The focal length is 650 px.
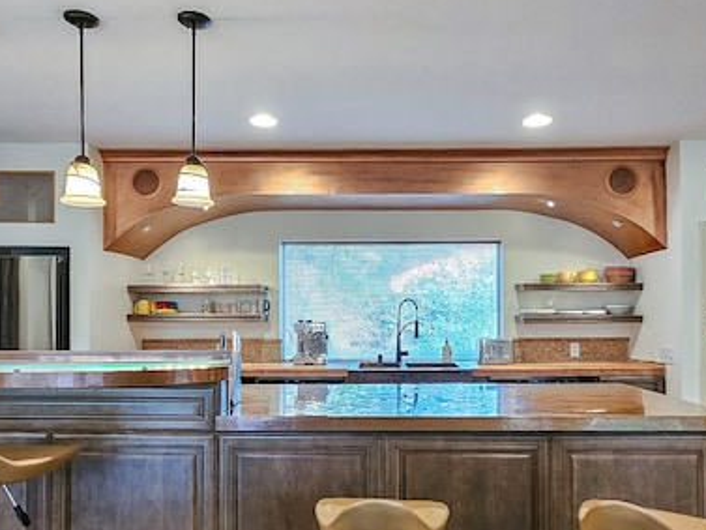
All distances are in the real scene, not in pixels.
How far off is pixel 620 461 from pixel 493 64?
186cm

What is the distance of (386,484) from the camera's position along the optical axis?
95.5 inches

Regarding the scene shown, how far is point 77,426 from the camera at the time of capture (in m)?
2.49

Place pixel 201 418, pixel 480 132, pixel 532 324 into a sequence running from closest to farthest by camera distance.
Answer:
pixel 201 418
pixel 480 132
pixel 532 324

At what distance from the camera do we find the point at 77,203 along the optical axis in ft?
9.69

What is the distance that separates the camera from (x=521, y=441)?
2406mm

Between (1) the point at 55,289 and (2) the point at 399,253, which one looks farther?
(2) the point at 399,253

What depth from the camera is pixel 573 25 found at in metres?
2.67

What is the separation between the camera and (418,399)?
288cm

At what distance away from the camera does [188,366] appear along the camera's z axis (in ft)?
8.13

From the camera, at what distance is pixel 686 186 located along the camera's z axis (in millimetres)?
4409

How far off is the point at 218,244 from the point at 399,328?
171cm

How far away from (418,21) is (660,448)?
1.91 metres

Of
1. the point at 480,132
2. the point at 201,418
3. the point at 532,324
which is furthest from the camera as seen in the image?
the point at 532,324

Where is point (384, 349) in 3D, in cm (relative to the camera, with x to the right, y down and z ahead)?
(28, 73, 556)

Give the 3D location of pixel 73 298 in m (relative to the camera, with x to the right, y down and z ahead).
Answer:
(-1.93, 0.24, 4.58)

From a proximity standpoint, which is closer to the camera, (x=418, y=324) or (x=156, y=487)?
(x=156, y=487)

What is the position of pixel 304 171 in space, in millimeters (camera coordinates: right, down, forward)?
(-352, -680, 4810)

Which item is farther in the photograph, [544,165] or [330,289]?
[330,289]

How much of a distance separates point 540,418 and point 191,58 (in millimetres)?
2191

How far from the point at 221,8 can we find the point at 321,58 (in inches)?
24.0

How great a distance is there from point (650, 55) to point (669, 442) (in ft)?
5.68

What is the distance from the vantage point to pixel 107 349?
487 centimetres
